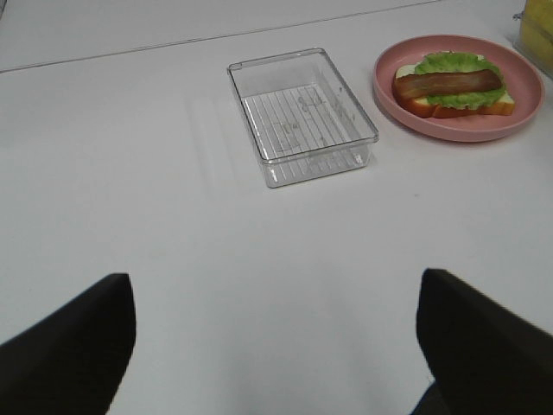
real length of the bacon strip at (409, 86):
12.7 cm
